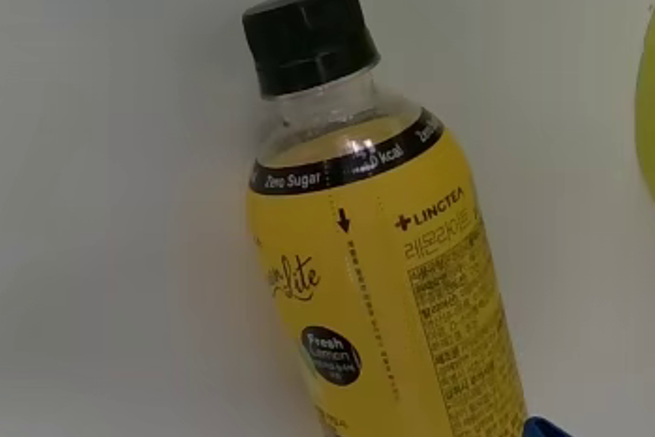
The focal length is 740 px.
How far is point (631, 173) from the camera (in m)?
0.287
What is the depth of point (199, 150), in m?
0.222
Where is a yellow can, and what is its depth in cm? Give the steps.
Pixel: (387, 334)
Endpoints: (293, 343), (497, 282)
Apparent size = √((497 − 293)² + (343 − 282)²) = 213 px
Real size ≈ 5.8 cm
Depth = focal length × real size ÷ apparent size = 740 × 5.8 ÷ 213 = 20.2 cm
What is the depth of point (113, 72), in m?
0.207
